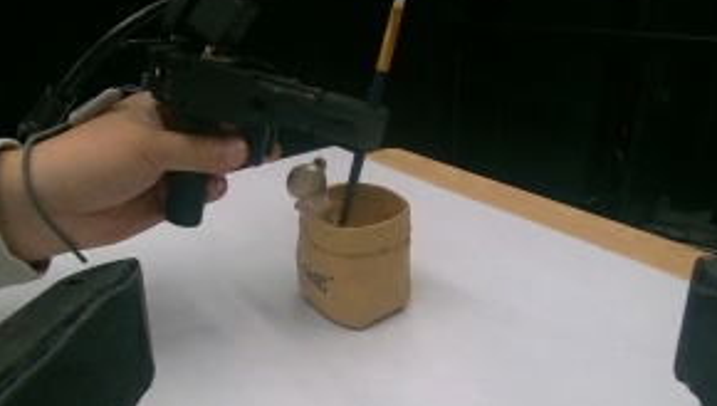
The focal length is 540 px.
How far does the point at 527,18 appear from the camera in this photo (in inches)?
60.19

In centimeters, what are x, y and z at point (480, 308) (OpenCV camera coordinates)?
(8.7, 7.5, 37.8)

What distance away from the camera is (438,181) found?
658 millimetres

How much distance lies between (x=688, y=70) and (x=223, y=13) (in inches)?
68.93

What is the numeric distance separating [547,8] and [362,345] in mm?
1424

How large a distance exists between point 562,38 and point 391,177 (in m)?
0.867

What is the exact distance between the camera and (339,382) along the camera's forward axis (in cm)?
31.2

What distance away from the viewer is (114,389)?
0.247 feet

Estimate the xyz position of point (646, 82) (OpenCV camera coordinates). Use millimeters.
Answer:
(764, -317, 1436)

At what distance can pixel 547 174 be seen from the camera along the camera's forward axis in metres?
1.625

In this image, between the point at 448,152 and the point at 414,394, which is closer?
the point at 414,394

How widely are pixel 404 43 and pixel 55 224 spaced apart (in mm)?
1308

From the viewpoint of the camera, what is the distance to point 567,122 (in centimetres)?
155.6

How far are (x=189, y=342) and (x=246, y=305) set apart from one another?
0.052m

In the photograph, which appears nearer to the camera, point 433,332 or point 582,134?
point 433,332

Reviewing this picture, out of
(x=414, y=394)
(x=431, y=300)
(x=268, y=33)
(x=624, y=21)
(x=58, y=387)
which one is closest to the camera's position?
(x=58, y=387)

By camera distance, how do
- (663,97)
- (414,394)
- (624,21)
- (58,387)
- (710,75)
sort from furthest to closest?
1. (710,75)
2. (624,21)
3. (663,97)
4. (414,394)
5. (58,387)

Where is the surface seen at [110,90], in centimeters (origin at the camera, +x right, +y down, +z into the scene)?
(-14.5, -6.5, 31.8)

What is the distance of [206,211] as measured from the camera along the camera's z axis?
0.550 metres

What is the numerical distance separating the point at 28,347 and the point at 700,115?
83.96 inches

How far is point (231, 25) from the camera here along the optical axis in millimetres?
312

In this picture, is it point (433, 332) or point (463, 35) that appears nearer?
point (433, 332)

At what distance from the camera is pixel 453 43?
4.988 ft
